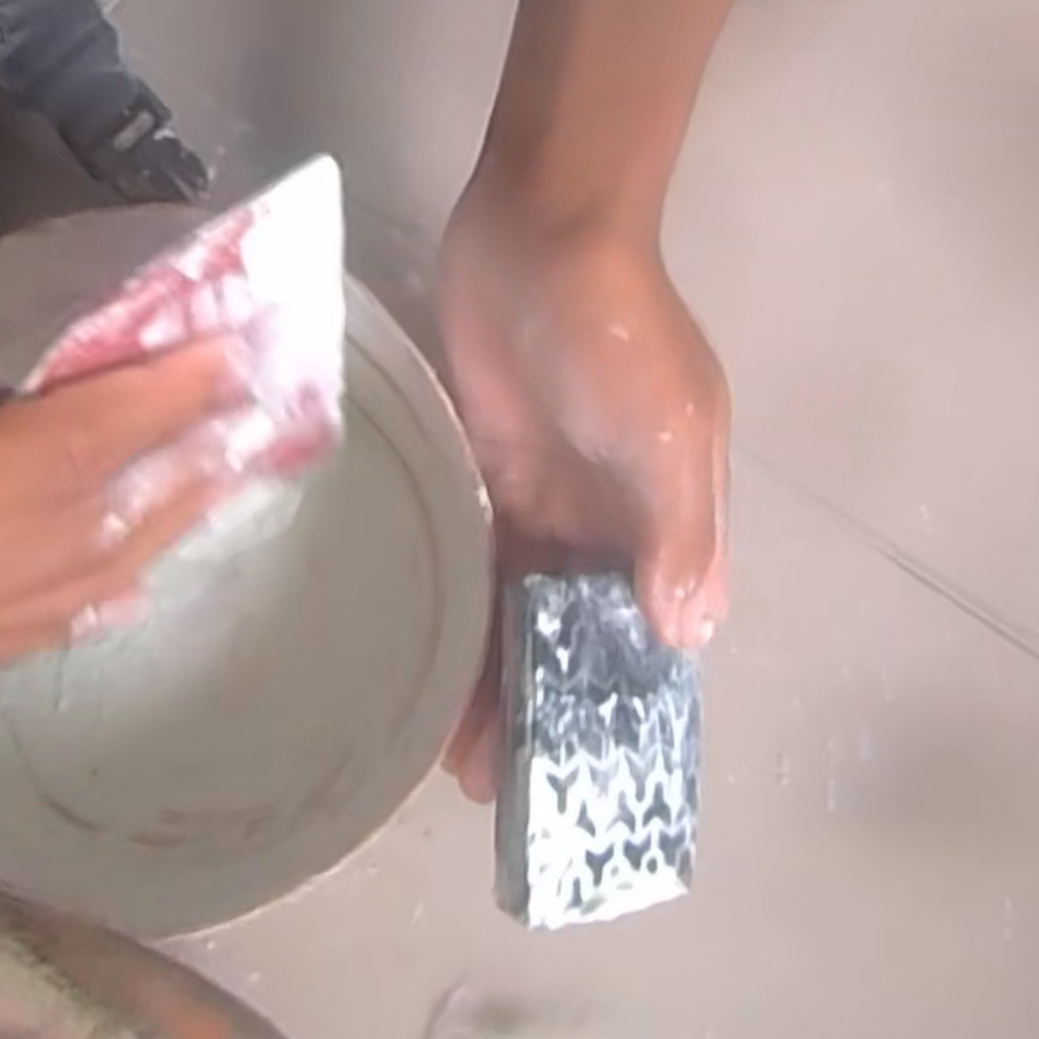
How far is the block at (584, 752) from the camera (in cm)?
28.4
